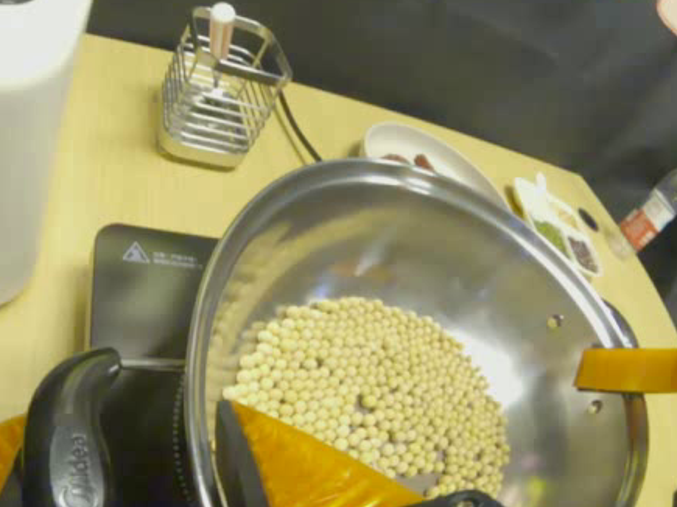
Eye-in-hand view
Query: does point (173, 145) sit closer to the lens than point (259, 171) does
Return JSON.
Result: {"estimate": true}
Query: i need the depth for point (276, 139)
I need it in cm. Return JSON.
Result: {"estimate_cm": 48.0}
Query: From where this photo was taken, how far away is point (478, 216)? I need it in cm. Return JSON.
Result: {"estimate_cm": 29.9}
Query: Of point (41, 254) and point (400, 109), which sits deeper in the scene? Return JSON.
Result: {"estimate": "point (400, 109)"}
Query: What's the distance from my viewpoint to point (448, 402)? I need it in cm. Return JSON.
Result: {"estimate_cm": 27.9}
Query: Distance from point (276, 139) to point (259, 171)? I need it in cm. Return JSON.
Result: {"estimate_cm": 6.8}
